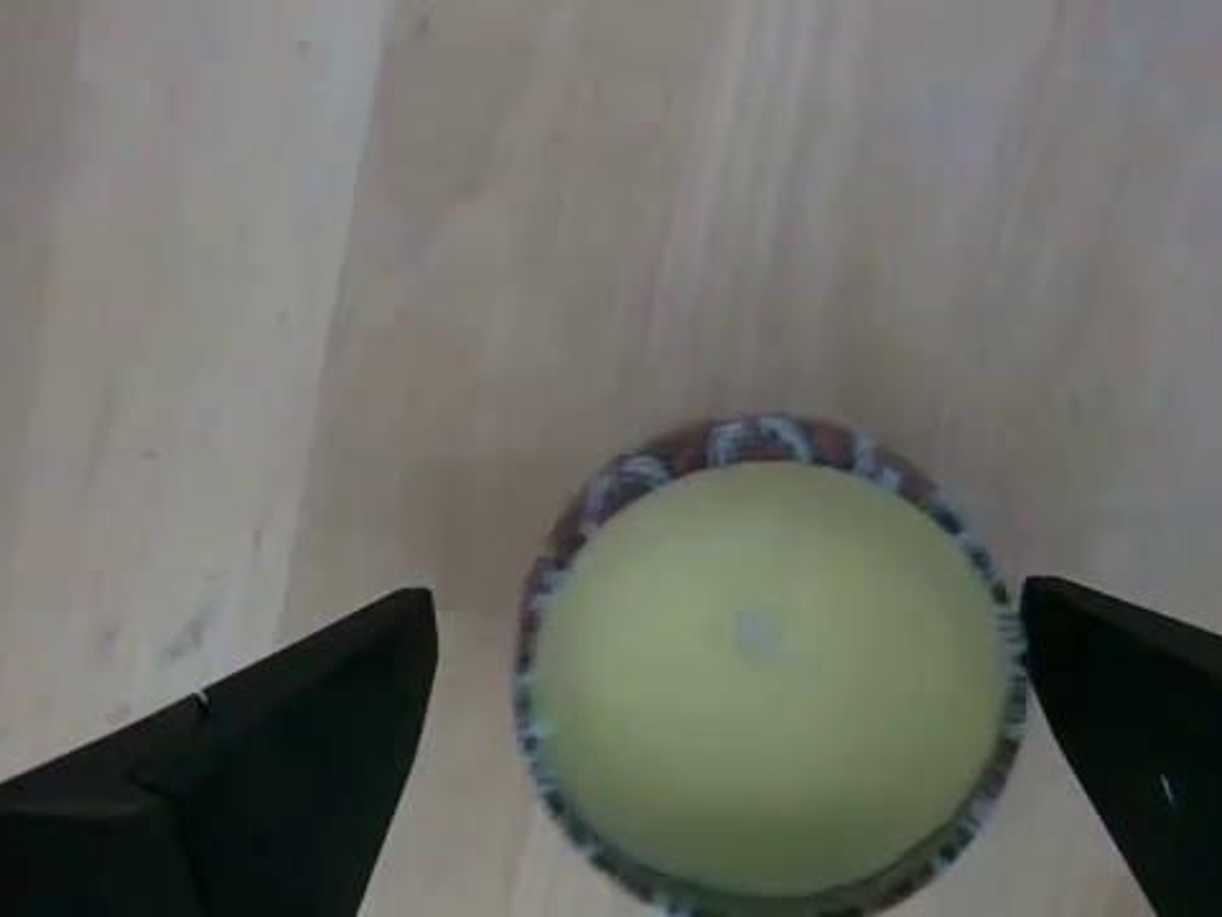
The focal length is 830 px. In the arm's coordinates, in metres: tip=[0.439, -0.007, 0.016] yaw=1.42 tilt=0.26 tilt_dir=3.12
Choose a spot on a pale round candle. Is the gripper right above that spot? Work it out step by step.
Pale round candle: pixel (772, 671)
Spot straight below the gripper: (721, 610)
Gap right in the picture ≈ 0.006 m
Gap up in the picture ≈ -0.005 m
Picture right, in the arm's axes = (cos(yaw), sin(yaw)) = (cos(1.42), sin(1.42)) = (0.150, 0.989)
Picture up, in the arm's axes = (-sin(yaw), cos(yaw)) = (-0.989, 0.150)
Move = gap right × picture right + gap up × picture up = 0.006 × (0.150, 0.989) + (-0.005) × (-0.989, 0.150) = (0.006, 0.005) m
Target = tip + move = (0.439, -0.007) + (0.006, 0.005) = (0.445, -0.002) m
Length of the move = √(0.006² + 0.005²) = 0.008 m
Lined up (within 0.02 m)? 0.008 < 0.02, so yes
